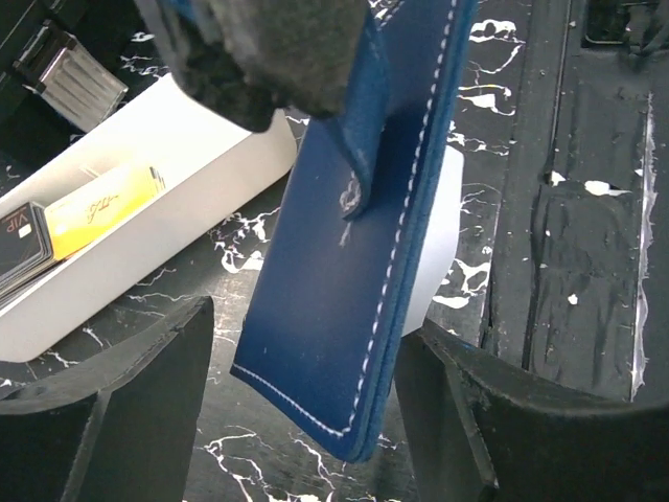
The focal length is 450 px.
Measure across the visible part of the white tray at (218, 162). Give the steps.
Actual size ≈ 12.2 cm
Edges: (50, 162), (137, 281)
Size in the image = √((137 − 50)² + (281 − 162)²) = 147 px
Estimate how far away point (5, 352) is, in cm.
37.1
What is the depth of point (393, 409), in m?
0.322
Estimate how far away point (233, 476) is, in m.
0.332
